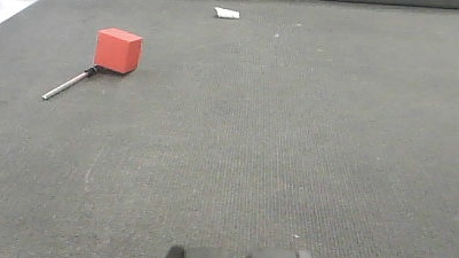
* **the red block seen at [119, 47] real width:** 4.3 cm
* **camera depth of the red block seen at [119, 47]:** 57.6 cm
